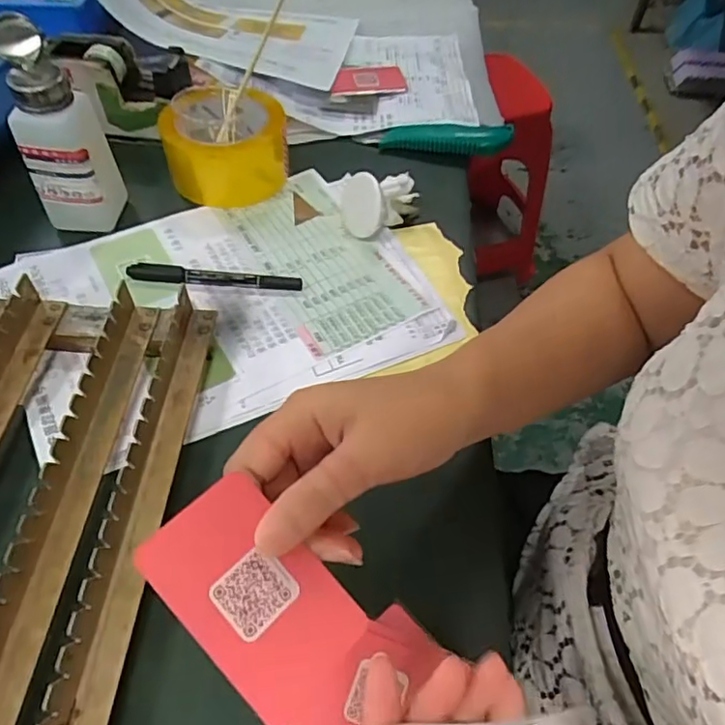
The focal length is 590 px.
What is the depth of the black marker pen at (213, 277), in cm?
46.3
